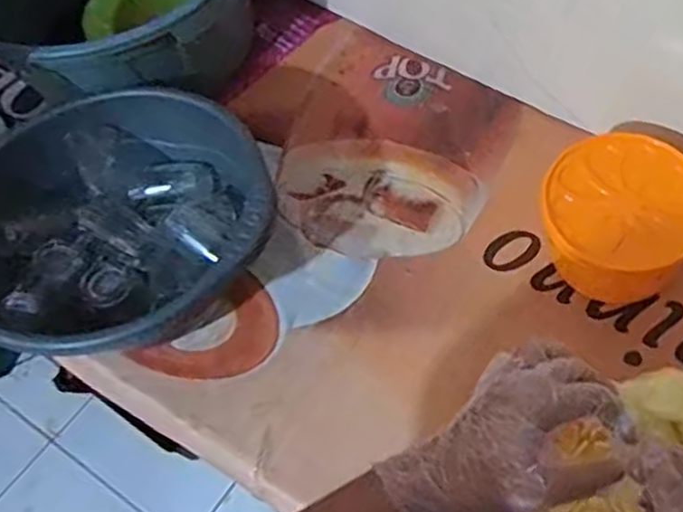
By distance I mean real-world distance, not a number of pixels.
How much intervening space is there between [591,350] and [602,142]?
255 mm

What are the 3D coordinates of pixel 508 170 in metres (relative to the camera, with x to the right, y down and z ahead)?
(0.233, -0.119, 0.981)

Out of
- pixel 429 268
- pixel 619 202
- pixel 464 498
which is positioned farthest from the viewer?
pixel 429 268

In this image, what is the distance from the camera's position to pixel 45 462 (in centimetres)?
172.2

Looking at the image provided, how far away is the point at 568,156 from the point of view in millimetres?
851

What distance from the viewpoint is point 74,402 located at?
1.759 m

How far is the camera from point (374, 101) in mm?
1091

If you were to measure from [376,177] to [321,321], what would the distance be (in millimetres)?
228

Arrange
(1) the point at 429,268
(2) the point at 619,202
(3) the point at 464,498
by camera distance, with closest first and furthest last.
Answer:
(3) the point at 464,498 → (2) the point at 619,202 → (1) the point at 429,268

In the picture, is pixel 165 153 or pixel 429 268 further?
pixel 165 153

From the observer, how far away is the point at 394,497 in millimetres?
463

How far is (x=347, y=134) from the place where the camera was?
106.8 cm

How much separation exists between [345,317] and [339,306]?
0.018 meters

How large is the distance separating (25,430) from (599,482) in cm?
154.7

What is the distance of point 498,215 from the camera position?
94.8 centimetres

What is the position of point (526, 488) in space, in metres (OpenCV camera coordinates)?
(0.120, 0.150, 0.462)

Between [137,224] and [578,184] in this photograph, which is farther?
[137,224]

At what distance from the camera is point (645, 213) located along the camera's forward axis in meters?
0.799

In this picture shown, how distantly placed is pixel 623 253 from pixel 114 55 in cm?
68.9

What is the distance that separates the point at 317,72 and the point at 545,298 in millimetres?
511

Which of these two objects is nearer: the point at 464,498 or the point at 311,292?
the point at 464,498

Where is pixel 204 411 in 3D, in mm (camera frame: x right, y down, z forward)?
(-149, 176, 885)

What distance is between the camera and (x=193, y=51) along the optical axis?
111.5 cm
